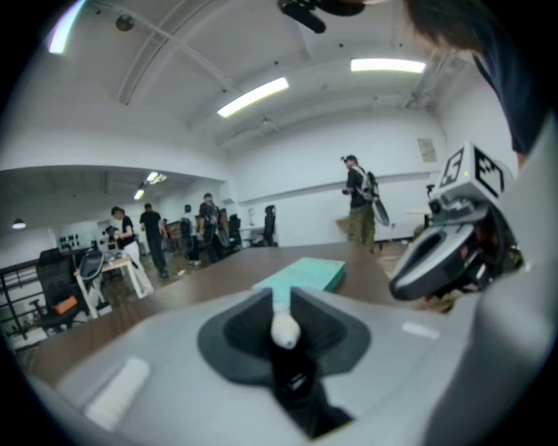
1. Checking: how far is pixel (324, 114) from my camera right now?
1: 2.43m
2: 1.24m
1
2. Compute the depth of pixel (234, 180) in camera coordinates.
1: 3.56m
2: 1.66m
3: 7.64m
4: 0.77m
1
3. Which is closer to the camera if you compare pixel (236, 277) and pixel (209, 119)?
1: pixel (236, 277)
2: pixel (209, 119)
1
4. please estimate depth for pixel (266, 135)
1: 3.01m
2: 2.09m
1
